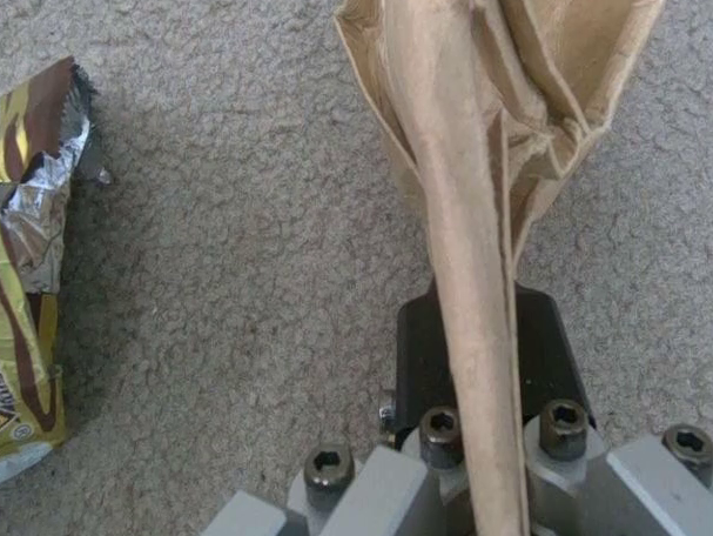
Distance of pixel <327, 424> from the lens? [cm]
About 12.9 centimetres.

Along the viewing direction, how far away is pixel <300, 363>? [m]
Estimated at 0.132 metres.

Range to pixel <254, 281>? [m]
Roughly 0.136 metres.

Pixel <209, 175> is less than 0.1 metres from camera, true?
no

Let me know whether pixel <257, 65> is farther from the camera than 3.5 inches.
yes

